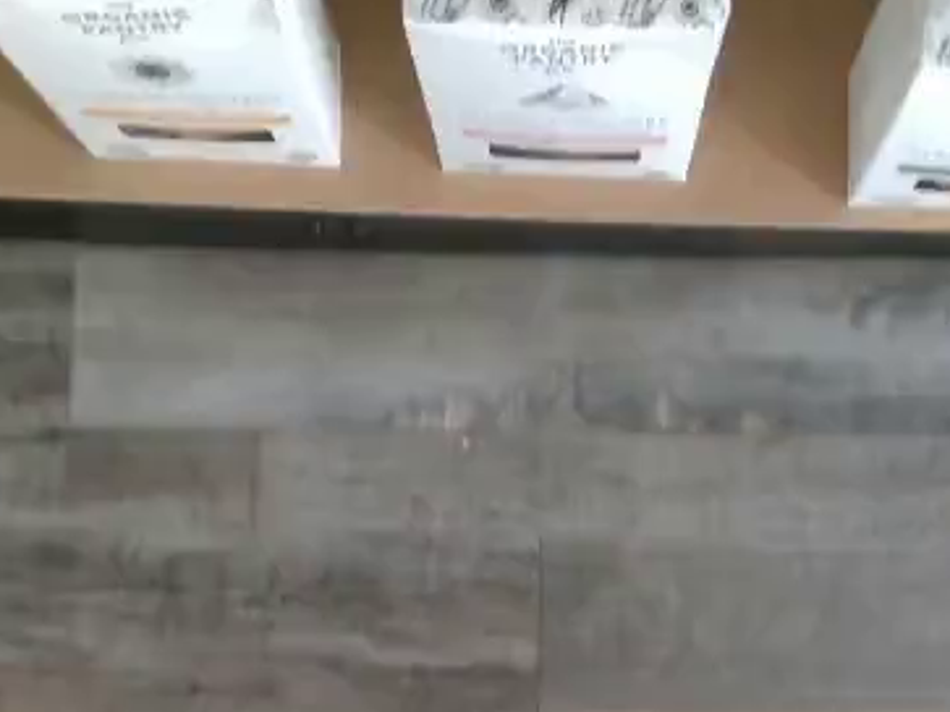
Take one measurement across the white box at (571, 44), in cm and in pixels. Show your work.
Physical size ~ 11.8 cm
Endpoints: (412, 44), (718, 44)
Apparent size = 718 - 412 = 306 px
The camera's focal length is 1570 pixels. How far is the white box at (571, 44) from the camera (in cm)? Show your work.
Depth = focal length * physical size / apparent size = 1570 * 11.8 / 306 = 60.5 cm
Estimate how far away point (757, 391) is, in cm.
84.0
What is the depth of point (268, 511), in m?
0.828
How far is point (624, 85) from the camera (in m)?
0.647
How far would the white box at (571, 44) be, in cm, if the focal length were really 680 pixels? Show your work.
Depth = focal length * physical size / apparent size = 680 * 11.8 / 306 = 26.2 cm
